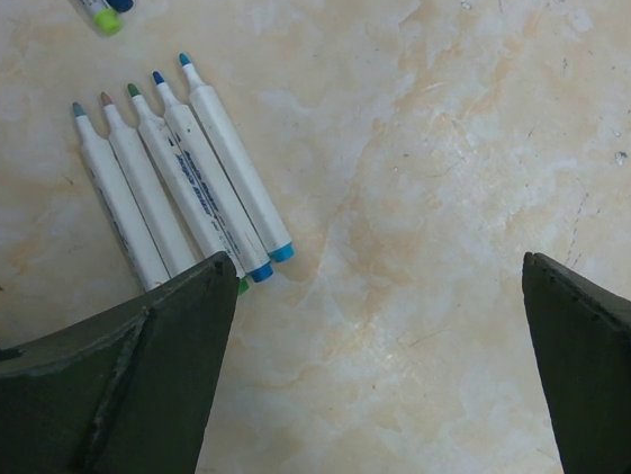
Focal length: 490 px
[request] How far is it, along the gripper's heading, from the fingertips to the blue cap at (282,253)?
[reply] 53 millimetres
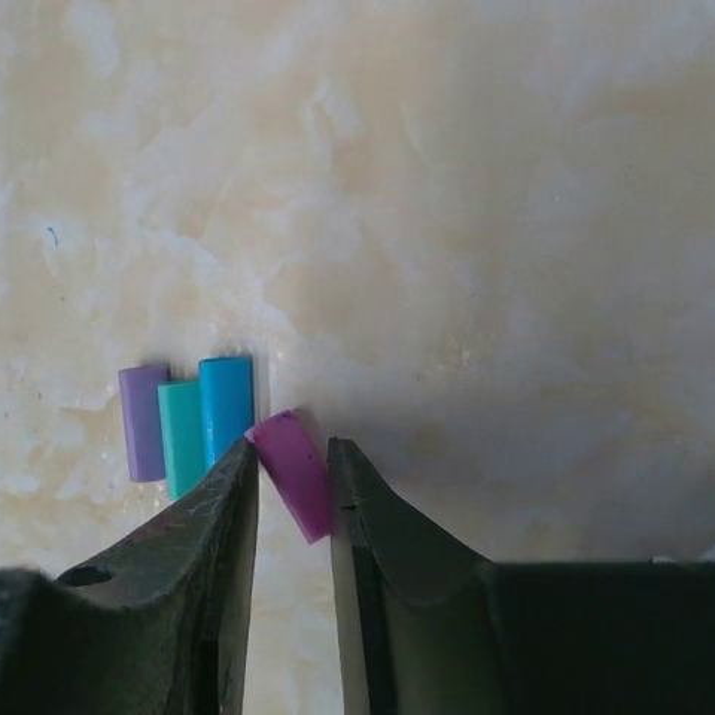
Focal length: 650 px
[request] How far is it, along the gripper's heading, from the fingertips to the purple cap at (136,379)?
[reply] 26 millimetres
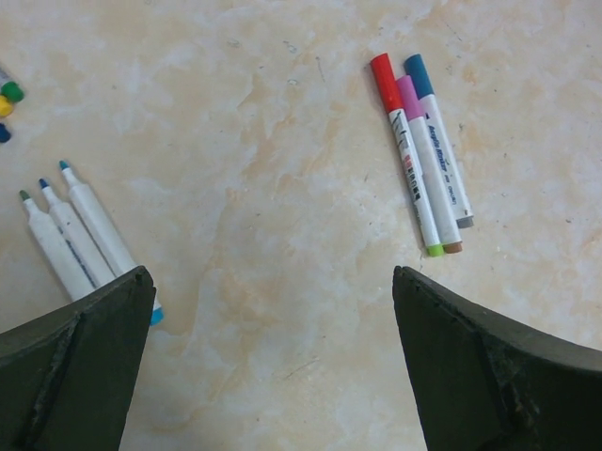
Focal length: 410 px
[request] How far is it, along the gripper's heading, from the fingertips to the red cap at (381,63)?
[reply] 176 millimetres
